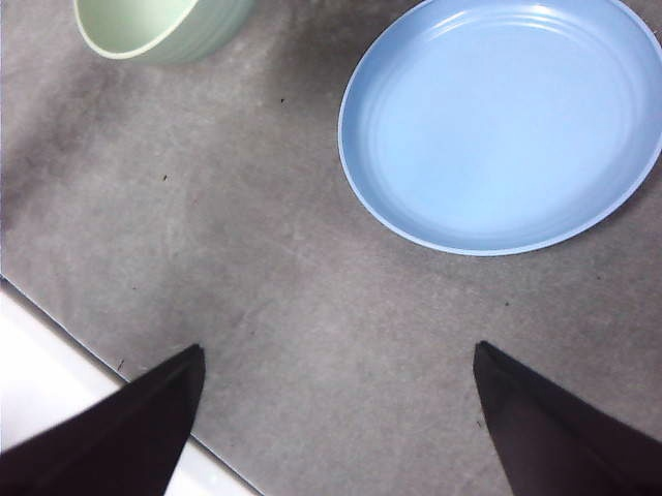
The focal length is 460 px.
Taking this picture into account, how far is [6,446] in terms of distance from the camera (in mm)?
376

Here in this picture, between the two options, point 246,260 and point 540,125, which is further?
point 246,260

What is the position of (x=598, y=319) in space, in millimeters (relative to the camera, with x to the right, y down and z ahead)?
(145, 41, 263)

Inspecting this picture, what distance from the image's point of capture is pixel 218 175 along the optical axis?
1.263ft

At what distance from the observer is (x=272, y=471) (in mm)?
299

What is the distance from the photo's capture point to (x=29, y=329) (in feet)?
1.333

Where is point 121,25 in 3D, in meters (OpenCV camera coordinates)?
(-0.152, -0.155, 0.328)

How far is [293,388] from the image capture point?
31.1 cm

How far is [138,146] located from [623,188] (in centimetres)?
38.4

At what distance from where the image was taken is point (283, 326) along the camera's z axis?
326mm

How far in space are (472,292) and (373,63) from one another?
0.182 meters

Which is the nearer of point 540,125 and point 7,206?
point 540,125

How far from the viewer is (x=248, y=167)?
37.7 cm

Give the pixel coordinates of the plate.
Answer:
[502,124]

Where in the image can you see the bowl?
[156, 25]

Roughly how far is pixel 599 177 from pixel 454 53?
13.5cm

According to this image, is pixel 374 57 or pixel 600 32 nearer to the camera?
pixel 600 32

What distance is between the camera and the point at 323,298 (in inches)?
12.73

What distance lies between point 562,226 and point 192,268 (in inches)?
10.38
